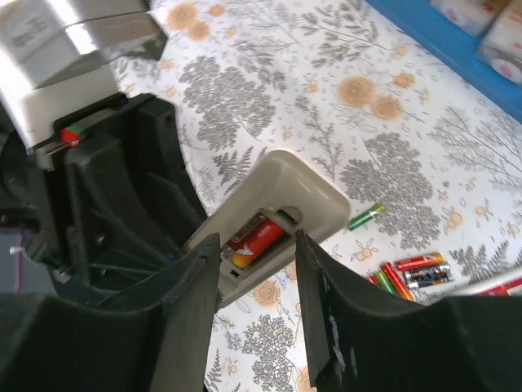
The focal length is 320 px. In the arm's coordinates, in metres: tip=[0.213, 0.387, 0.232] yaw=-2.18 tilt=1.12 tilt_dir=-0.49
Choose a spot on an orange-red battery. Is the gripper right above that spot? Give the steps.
Orange-red battery: pixel (269, 232)
Going straight down, the gripper lands at: (262, 242)
Gap right in the picture ≈ 0.004 m
Gap up in the picture ≈ 0.005 m
Picture right, in the arm's axes = (cos(yaw), sin(yaw)) = (cos(-2.18), sin(-2.18)) = (-0.572, -0.820)
Picture up, in the arm's axes = (-sin(yaw), cos(yaw)) = (0.820, -0.572)
Move = gap right × picture right + gap up × picture up = 0.004 × (-0.572, -0.820) + 0.005 × (0.820, -0.572) = (0.002, -0.006) m
New position = tip + move = (0.213, 0.387) + (0.002, -0.006) = (0.215, 0.381) m
Length of the move = √(0.002² + (-0.006)²) = 0.006 m
Lined up (within 0.02 m)? 0.006 < 0.02, so yes
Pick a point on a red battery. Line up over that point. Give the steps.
Red battery: pixel (421, 261)
Going straight down, the gripper lands at: (262, 242)
Gap right in the picture ≈ 0.112 m
Gap up in the picture ≈ -0.002 m
Picture right, in the arm's axes = (cos(yaw), sin(yaw)) = (cos(-2.18), sin(-2.18)) = (-0.572, -0.820)
Picture up, in the arm's axes = (-sin(yaw), cos(yaw)) = (0.820, -0.572)
Move = gap right × picture right + gap up × picture up = 0.112 × (-0.572, -0.820) + (-0.002) × (0.820, -0.572) = (-0.066, -0.091) m
New position = tip + move = (0.213, 0.387) + (-0.066, -0.091) = (0.147, 0.296) m
Length of the move = √((-0.066)² + (-0.091)²) = 0.112 m
Lined up already (within 0.02 m)? 0.112 ≥ 0.02, so no
